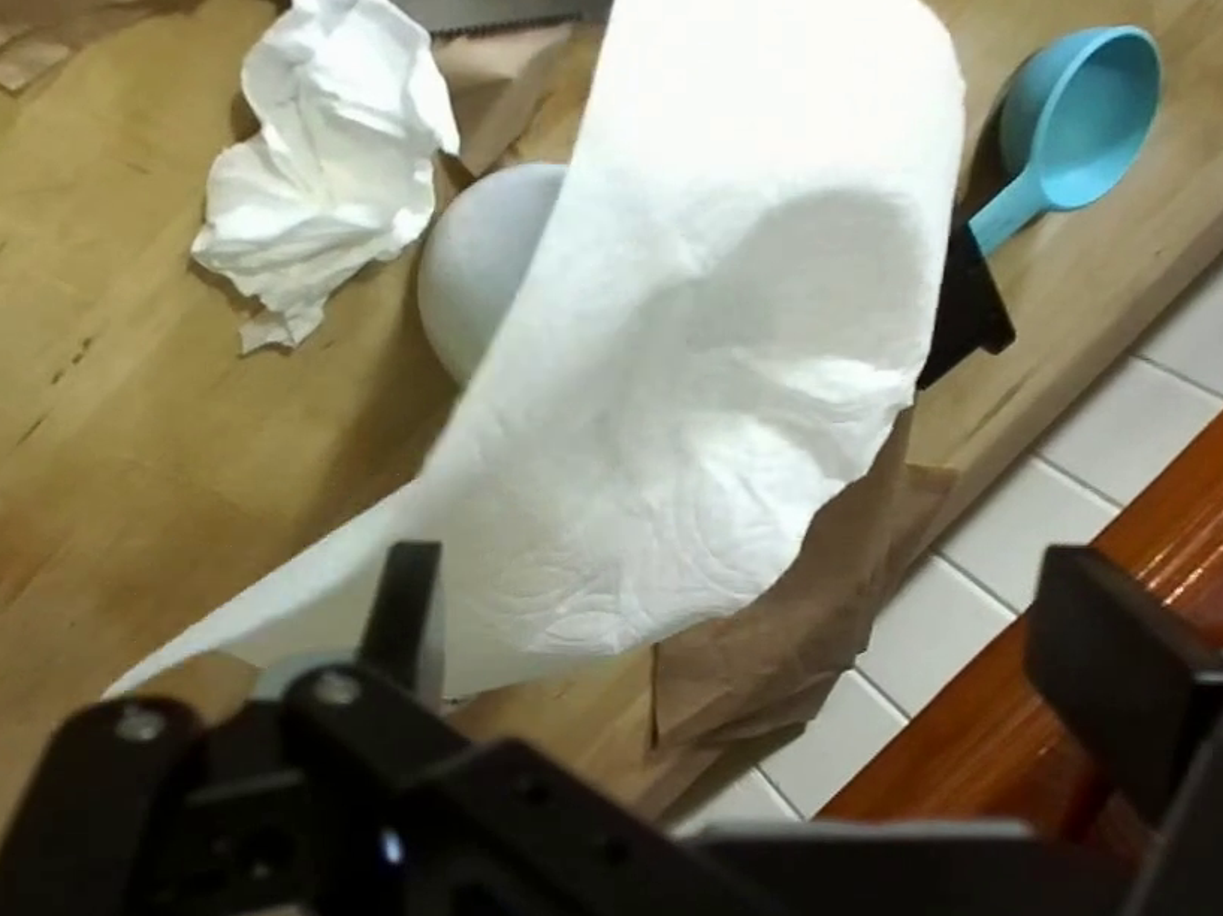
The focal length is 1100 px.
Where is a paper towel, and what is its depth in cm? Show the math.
Pixel: (322, 199)
Endpoints: (237, 144), (434, 206)
Size in pixels = √((434 − 237)² + (206 − 144)²) = 207 px
Physical size ≈ 5.7 cm
Depth = focal length × physical size / size in pixels = 1100 × 5.7 / 207 = 30.3 cm
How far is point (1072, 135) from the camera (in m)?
0.441
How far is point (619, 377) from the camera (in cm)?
29.0
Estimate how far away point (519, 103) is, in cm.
32.6
